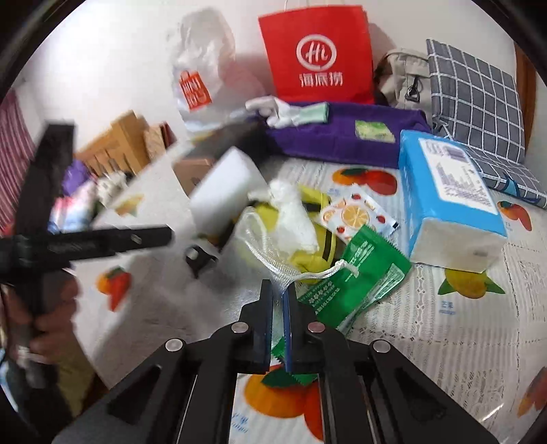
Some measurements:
Input: depth of the surface at 308,273
(in m) Roughly is fine. Tell me briefly.
Output: Maybe 0.14 meters.
Input: Work out whether the surface at 161,290 or the surface at 116,181 is the more distant one. Answer in a sentence.
Output: The surface at 116,181 is farther.
Input: How far does the surface at 194,127 lie from the point of view of this shot? (in m) Roughly is fine. Tell me briefly.
Output: Roughly 0.50 meters from the viewpoint.
Input: quick check: the surface at 435,132 or the surface at 430,151 closer to cam? Answer in a sentence.
Output: Pretty sure it's the surface at 430,151.
Input: How far away from the viewer does the surface at 238,291 sit? (in m) Roughly is fine. Answer in a sentence.
Output: That's 0.17 meters.
Input: How far from the surface at 116,181 is the surface at 161,290? (in m) Roughly is fine. Tell me briefly.
Output: Around 1.10 meters, point to point.
Input: How far would I have to move to get from the surface at 194,127 to the surface at 430,151 in a straight line? (in m) Roughly is fine. Tell me briefly.
Output: Best guess: 0.55 meters.
